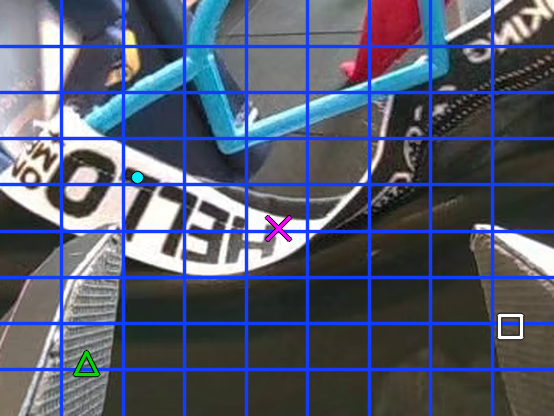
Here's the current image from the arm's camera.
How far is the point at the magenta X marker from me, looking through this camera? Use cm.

About 22.3 centimeters.

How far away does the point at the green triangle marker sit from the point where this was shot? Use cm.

The point at the green triangle marker sits about 8.9 centimeters away.

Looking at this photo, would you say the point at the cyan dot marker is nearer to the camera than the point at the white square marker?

no

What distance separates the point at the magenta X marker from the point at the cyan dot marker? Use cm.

I get 5.3 centimeters.

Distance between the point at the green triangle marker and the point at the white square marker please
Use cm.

6.7 centimeters or so.

